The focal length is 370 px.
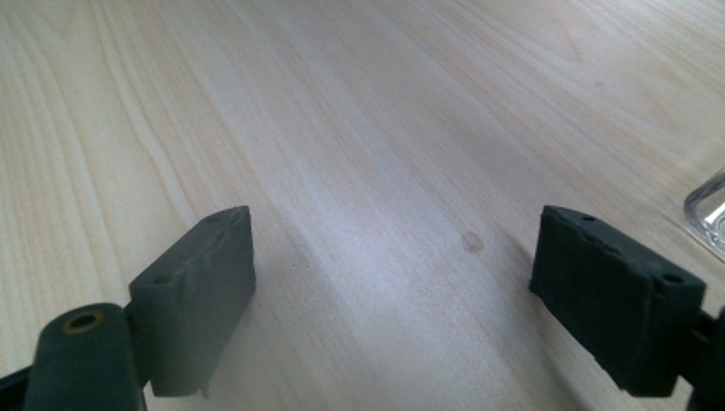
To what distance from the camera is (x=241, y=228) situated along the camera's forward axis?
0.276 ft

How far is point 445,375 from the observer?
9.3 centimetres

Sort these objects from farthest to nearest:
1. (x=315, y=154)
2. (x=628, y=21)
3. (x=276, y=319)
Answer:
(x=628, y=21), (x=315, y=154), (x=276, y=319)

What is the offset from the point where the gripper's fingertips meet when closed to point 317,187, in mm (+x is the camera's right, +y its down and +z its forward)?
(-23, -12, 7)

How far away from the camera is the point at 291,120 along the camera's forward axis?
133 millimetres

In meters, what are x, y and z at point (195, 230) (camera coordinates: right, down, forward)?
(-0.034, 0.005, 0.076)

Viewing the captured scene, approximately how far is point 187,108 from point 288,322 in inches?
3.51

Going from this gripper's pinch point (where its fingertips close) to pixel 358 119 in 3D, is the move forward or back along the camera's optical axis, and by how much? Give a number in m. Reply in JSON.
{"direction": "forward", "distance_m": 0.021}

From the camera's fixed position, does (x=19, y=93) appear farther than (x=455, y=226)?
Yes

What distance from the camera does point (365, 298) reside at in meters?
0.102

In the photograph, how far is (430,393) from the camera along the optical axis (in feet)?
0.297

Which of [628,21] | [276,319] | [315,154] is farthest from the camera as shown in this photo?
[628,21]

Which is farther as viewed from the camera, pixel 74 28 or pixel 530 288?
pixel 74 28

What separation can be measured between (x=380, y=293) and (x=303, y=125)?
2.58 inches

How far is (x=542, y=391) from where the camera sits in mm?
91

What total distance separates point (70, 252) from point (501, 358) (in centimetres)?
12.6

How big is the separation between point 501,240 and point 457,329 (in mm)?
30

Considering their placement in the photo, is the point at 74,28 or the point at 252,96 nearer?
the point at 252,96

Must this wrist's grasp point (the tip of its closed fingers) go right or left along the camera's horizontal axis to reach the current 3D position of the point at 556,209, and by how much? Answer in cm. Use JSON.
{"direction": "right", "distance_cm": 3.4}

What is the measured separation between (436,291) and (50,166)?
13.3cm

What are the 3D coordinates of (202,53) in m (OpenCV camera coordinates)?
(-0.065, -0.062, 0.152)

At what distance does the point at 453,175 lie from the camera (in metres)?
0.121

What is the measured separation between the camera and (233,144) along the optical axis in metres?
0.129

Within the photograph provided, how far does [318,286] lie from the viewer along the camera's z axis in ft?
0.341

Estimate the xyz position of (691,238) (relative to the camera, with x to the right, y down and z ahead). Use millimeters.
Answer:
(98, 10, 110)

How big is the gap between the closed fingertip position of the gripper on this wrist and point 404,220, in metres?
0.005

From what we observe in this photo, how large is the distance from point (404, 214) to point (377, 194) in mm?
11
